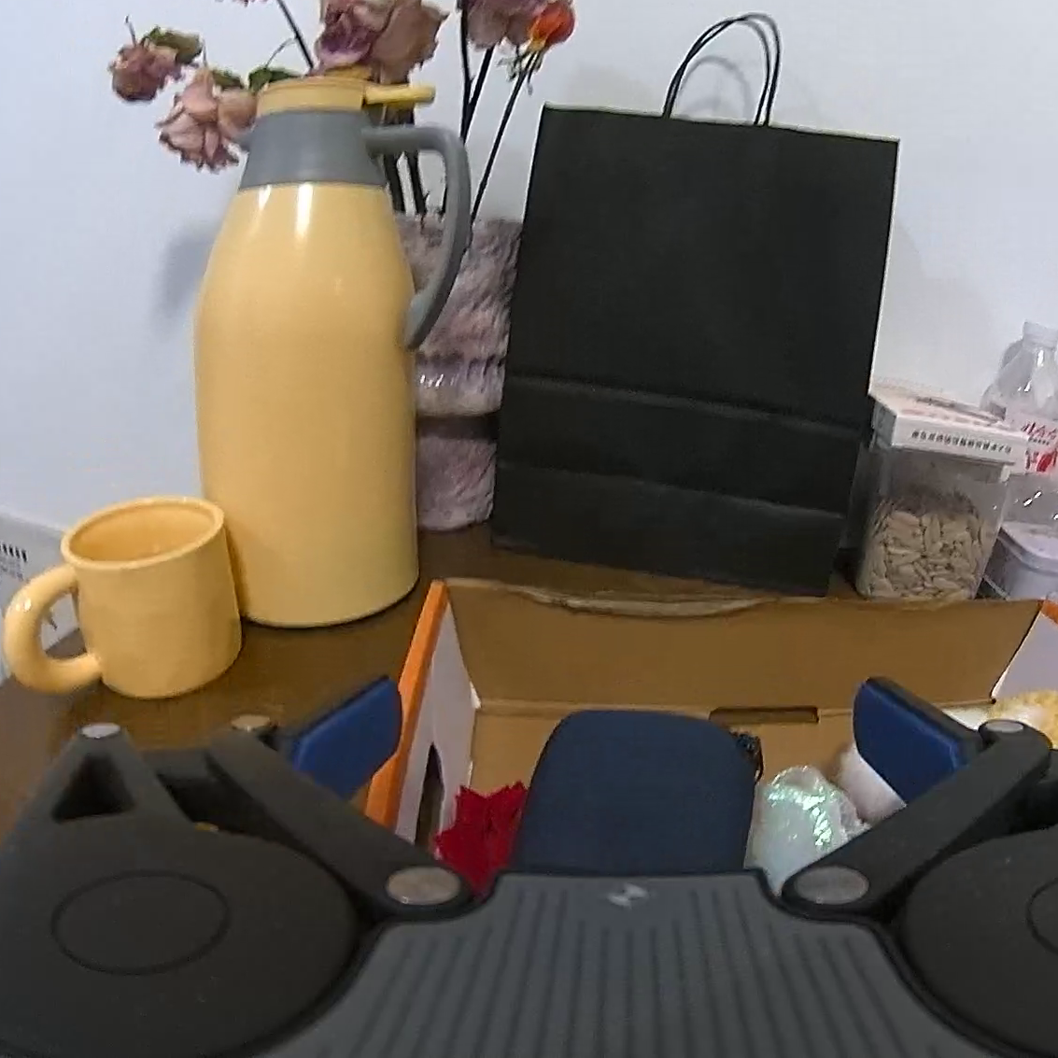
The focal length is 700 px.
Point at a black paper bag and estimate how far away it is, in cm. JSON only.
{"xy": [687, 411], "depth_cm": 46.8}
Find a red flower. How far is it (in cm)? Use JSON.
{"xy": [475, 845], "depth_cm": 21.4}
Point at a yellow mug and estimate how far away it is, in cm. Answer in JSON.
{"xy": [148, 571], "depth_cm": 26.6}
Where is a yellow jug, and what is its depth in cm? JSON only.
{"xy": [314, 322], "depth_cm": 32.2}
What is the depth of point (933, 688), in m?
0.35
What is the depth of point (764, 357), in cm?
44.8
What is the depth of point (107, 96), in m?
0.53
